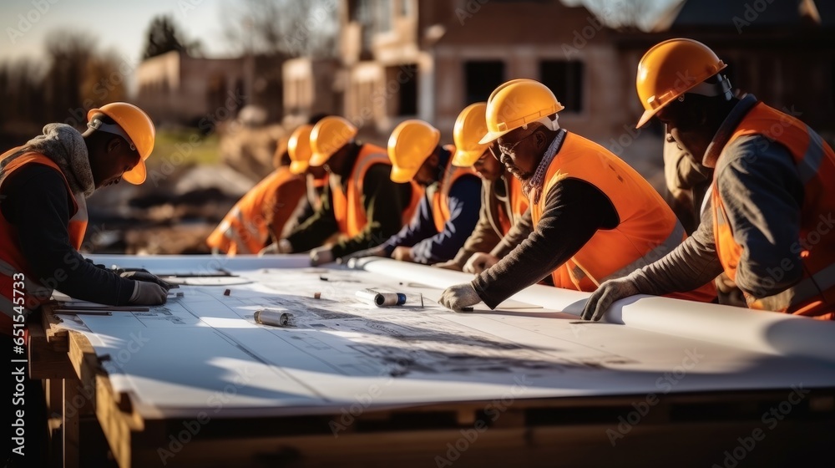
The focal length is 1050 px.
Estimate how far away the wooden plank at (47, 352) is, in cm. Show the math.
Endpoints: (34, 323), (34, 379)
Actual span ≈ 22.0 cm
Span in pixels = 379 - 323 = 56 px
Depth = focal length * actual span / span in pixels = 1050 * 22.0 / 56 = 412.5 cm
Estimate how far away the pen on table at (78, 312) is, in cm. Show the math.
Endpoints: (52, 311), (111, 312)
Actual span ≈ 26.4 cm
Span in pixels = sqrt((111 - 52)^2 + (312 - 311)^2) = 59 px
Depth = focal length * actual span / span in pixels = 1050 * 26.4 / 59 = 469.8 cm
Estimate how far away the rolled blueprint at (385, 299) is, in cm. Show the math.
Endpoints: (356, 297), (423, 302)
Actual span ≈ 33.0 cm
Span in pixels = sqrt((423 - 356)^2 + (302 - 297)^2) = 67 px
Depth = focal length * actual span / span in pixels = 1050 * 33.0 / 67 = 517.2 cm
